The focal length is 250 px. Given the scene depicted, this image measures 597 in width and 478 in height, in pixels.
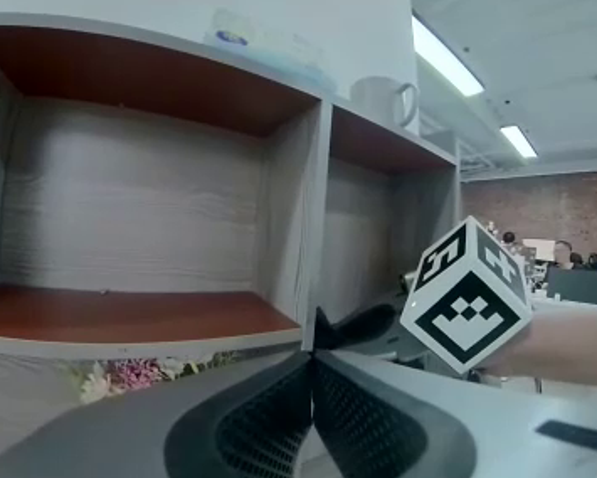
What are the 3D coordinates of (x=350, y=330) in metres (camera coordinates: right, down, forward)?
(0.054, 0.097, 0.257)

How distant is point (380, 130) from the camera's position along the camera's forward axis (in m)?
0.258

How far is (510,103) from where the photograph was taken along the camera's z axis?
86.76 inches

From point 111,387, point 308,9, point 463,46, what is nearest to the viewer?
point 111,387

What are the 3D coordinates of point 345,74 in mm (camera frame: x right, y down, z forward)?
(79, -282, 381)

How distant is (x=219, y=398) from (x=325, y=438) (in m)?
0.056

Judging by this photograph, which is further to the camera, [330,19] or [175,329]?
[330,19]

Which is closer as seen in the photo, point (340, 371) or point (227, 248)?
point (340, 371)

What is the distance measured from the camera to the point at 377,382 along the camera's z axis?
8.0 cm

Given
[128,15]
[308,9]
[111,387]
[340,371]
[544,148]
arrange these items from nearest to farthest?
[340,371], [111,387], [128,15], [308,9], [544,148]

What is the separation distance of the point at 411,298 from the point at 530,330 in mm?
106

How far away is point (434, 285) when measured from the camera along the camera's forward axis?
0.487ft

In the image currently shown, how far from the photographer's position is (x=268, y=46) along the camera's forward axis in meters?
0.186

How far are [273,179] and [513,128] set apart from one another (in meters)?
3.769

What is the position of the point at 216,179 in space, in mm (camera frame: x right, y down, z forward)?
(-100, -71, 294)

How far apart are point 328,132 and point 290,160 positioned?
0.056m

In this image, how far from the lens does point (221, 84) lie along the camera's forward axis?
0.193m

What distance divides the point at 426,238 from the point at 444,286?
10.54 inches

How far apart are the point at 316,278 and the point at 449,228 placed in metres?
0.254

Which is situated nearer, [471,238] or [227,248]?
[471,238]

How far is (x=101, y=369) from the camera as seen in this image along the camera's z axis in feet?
0.599

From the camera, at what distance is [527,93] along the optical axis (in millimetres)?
1937

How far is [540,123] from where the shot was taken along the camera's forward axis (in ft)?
7.790
